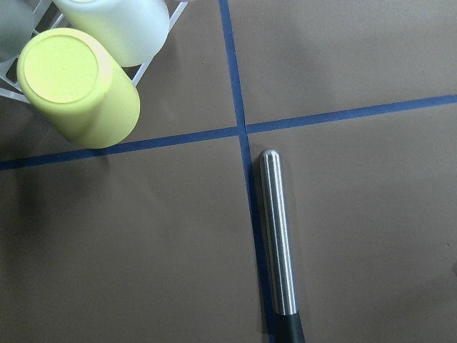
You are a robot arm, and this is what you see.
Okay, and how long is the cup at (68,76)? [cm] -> 9.4 cm.
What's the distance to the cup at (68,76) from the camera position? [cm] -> 20.6 cm.
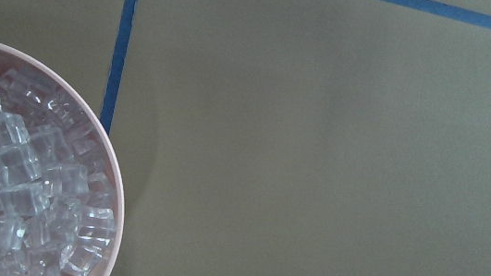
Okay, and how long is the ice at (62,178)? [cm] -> 3.0 cm.
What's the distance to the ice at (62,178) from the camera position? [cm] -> 29.2 cm.
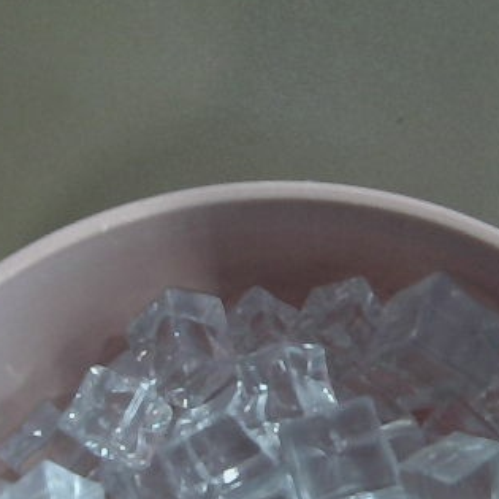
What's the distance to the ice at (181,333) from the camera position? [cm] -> 19.0 cm.
